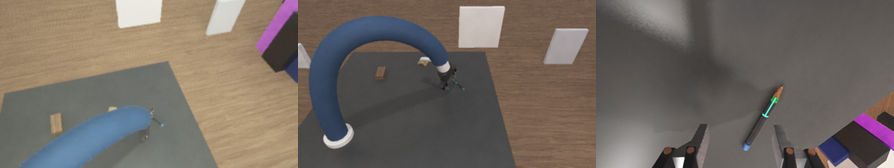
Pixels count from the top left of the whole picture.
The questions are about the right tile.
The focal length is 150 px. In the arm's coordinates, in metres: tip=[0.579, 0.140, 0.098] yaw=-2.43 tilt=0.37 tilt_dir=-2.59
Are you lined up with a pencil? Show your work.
Pencil: pixel (762, 118)
Going straight down, the gripper lands at: (731, 112)
Offset right in the picture ≈ 0.034 m
Offset up in the picture ≈ -0.013 m
Picture right, in the arm's axes = (cos(yaw), sin(yaw)) = (cos(-2.43), sin(-2.43)) = (-0.757, -0.653)
Picture up, in the arm's axes = (-sin(yaw), cos(yaw)) = (0.653, -0.757)
Move = offset right × picture right + offset up × picture up = 0.034 × (-0.757, -0.653) + (-0.013) × (0.653, -0.757) = (-0.034, -0.012) m
Goal = tip + move = (0.579, 0.140) + (-0.034, -0.012) = (0.545, 0.128) m
Distance to move = √((-0.034)² + (-0.012)²) = 0.036 m
Lined up (within 0.02 m)? 0.036 ≥ 0.02, so no
